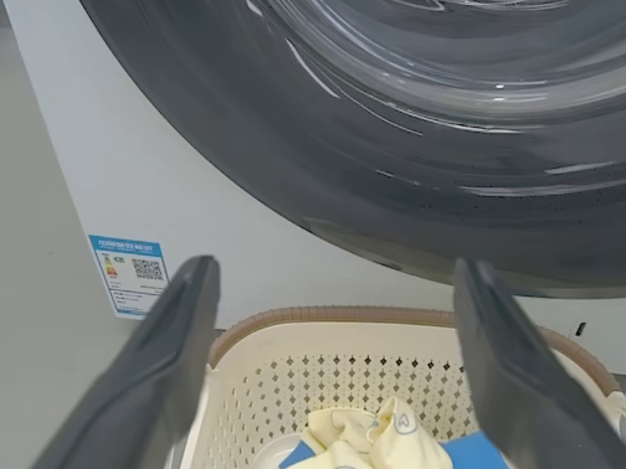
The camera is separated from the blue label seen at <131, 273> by 558 millimeters.
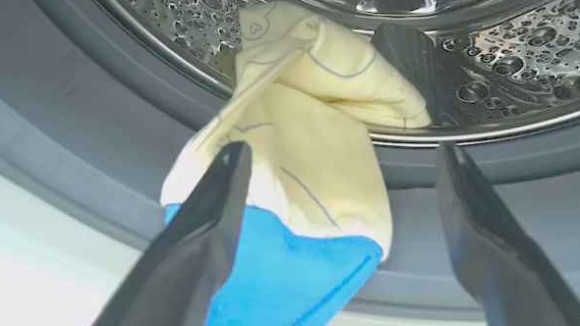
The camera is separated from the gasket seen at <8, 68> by 154 millimeters.
